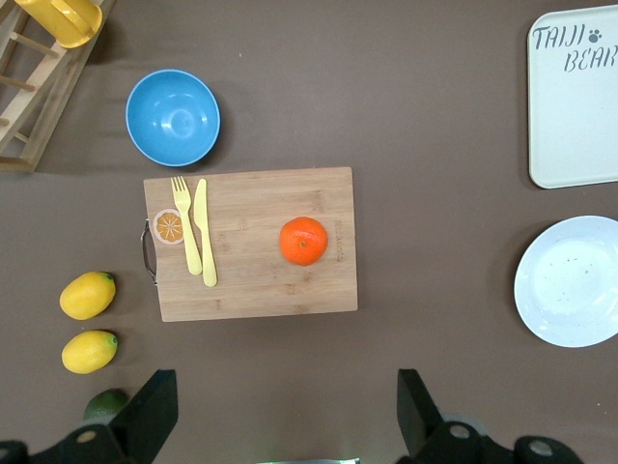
Was the camera aimed too far left to have the orange near (x=168, y=226) centred?
Answer: no
Pushing the plate near (x=567, y=271) from its right side in the image, would it travel toward the middle or the edge of the photo?
Answer: the middle
